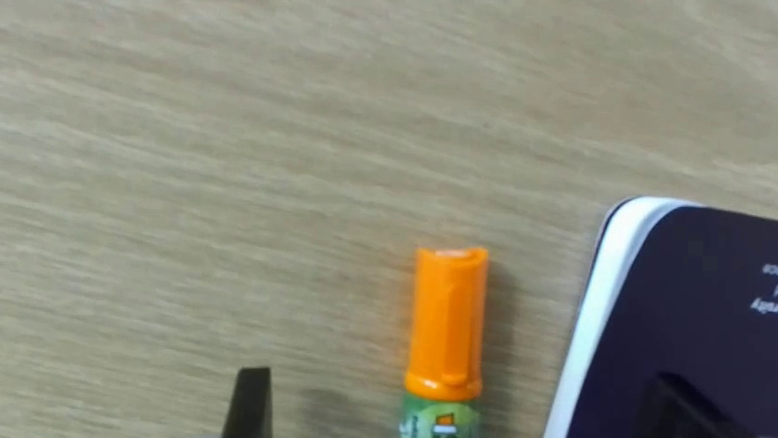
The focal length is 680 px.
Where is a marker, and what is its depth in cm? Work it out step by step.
Pixel: (441, 419)
Opposite edges: (405, 396), (474, 399)
Size in the image = sqrt((474 - 405)^2 + (399 - 396)^2) = 69 px
True size ≈ 1.7 cm
Distance from the camera = focal length * true size / size in the image = 680 * 1.7 / 69 = 16.8 cm
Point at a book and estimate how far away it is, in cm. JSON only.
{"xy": [762, 306], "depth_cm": 18.2}
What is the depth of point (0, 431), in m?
0.168
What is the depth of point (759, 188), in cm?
18.6
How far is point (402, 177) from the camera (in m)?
0.167
